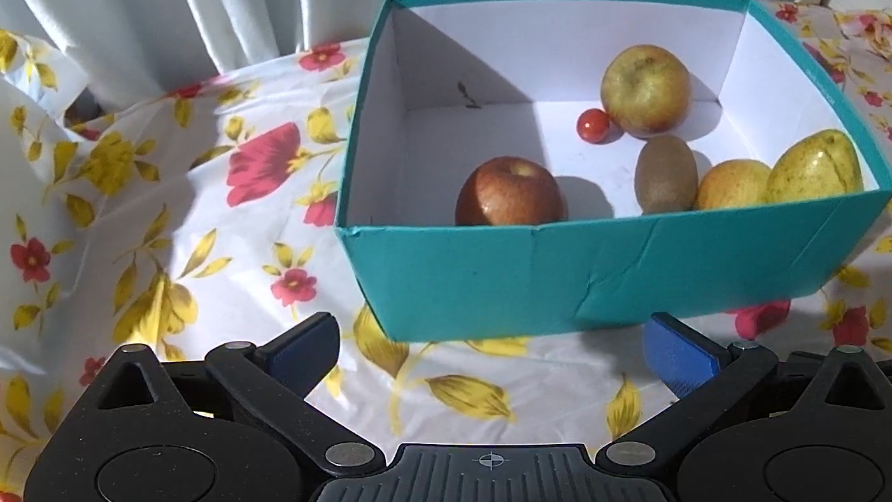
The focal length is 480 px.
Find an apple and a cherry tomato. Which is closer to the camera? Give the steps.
Apple: at (507, 190), depth ≈ 25.9 cm
Cherry tomato: at (592, 123), depth ≈ 34.6 cm
Compare the depths: 25.9 < 34.6
Closer: apple
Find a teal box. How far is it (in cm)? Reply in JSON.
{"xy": [472, 74], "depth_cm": 36.8}
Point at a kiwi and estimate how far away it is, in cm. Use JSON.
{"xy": [666, 167], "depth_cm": 29.5}
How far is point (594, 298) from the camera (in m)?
0.227
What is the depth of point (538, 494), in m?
0.054
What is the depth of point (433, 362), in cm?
25.2
